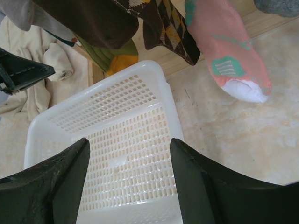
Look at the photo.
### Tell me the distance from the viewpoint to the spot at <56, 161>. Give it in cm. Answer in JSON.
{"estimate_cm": 9.3}

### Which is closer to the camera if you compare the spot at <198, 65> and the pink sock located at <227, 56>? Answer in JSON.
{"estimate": "pink sock located at <227, 56>"}

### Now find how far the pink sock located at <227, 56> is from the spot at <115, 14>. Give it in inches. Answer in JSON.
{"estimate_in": 5.6}

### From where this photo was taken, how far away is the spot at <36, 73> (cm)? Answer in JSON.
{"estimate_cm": 36.4}

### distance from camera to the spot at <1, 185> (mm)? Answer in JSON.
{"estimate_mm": 61}

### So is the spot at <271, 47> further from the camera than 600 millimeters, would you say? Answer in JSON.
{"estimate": false}

